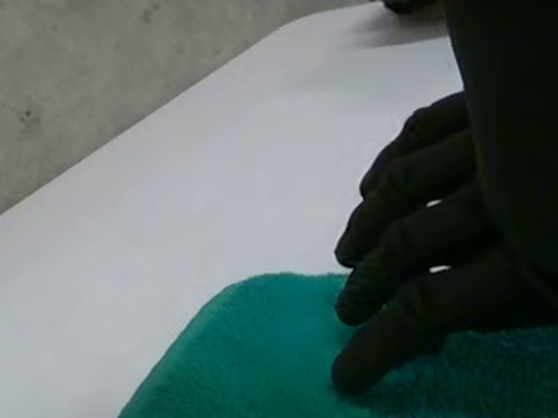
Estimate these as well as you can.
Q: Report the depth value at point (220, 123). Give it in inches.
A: About 26.4 inches.
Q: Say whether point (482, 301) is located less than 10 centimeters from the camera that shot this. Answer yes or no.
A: No.
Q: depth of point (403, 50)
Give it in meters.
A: About 0.660 meters.
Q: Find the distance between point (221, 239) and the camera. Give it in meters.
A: About 0.450 meters.
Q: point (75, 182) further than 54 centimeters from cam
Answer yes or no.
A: Yes.
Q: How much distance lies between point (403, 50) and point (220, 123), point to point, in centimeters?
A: About 18.7 centimeters.
